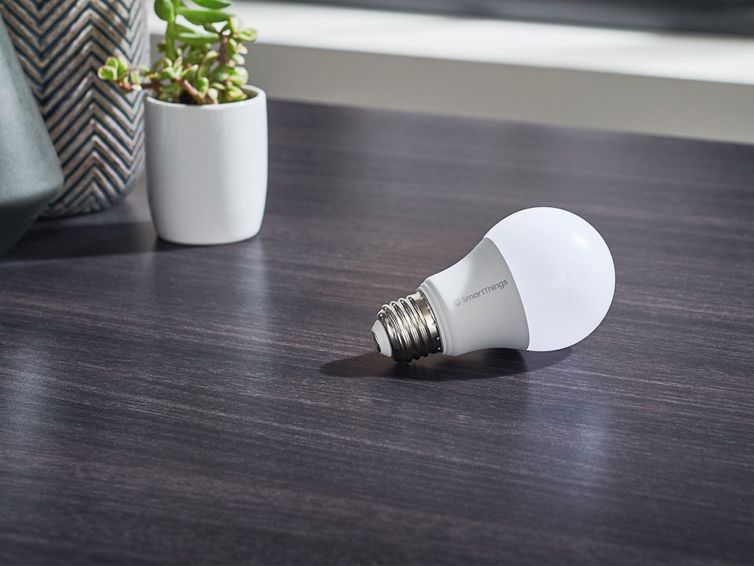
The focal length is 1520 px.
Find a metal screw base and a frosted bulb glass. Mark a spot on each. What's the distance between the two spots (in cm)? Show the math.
Metal screw base: pixel (411, 327), depth ≈ 65.0 cm
Frosted bulb glass: pixel (507, 292), depth ≈ 64.8 cm
Offset across the image ≈ 4.4 cm
Depth offset = 65.0 − 64.8 = 0.2 cm
Total distance = √(offset across the image² + depth offset²) = √(4.4² + 0.2²) = 4.4 cm
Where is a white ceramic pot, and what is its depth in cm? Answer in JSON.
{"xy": [208, 168], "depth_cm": 78.0}
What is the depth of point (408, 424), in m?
0.609
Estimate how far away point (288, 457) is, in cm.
58.2
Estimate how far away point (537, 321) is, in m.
0.649
